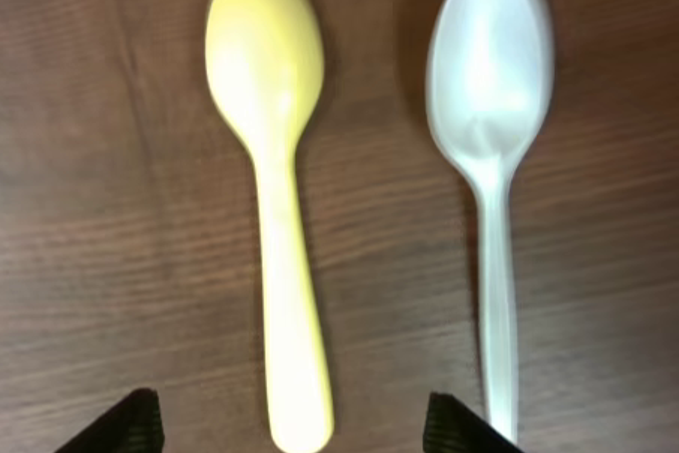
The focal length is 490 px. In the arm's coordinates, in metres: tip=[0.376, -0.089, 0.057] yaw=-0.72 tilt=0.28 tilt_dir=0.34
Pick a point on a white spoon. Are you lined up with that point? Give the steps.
White spoon: at (492, 47)
Going straight down, the gripper lands at: (265, 306)
Gap right in the image ≈ 0.065 m
Gap up in the image ≈ 0.079 m
Image right, in the arm's axes = (cos(yaw), sin(yaw)) = (cos(-0.72), sin(-0.72)) = (0.752, -0.659)
Image up, in the arm's axes = (-sin(yaw), cos(yaw)) = (0.659, 0.752)
Move = gap right × image right + gap up × image up = 0.065 × (0.752, -0.659) + 0.079 × (0.659, 0.752) = (0.101, 0.017) m
New position = tip + move = (0.376, -0.089) + (0.101, 0.017) = (0.477, -0.072) m
Length of the move = √(0.101² + 0.017²) = 0.102 m
Lined up (within 0.02 m)? 0.102 ≥ 0.02, so no
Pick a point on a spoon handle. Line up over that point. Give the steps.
Spoon handle: at (294, 357)
Going straight down, the gripper lands at: (265, 306)
Gap right in the image ≈ 0.009 m
Gap up in the image ≈ -0.018 m
Image right, in the arm's axes = (cos(yaw), sin(yaw)) = (cos(-0.72), sin(-0.72)) = (0.752, -0.659)
Image up, in the arm's axes = (-sin(yaw), cos(yaw)) = (0.659, 0.752)
Move = gap right × image right + gap up × image up = 0.009 × (0.752, -0.659) + (-0.018) × (0.659, 0.752) = (-0.005, -0.019) m
New position = tip + move = (0.376, -0.089) + (-0.005, -0.019) = (0.371, -0.108) m
Length of the move = √((-0.005)² + (-0.019)²) = 0.01965 m
Already lined up (within 0.02 m)? 0.01965 < 0.02, so yes
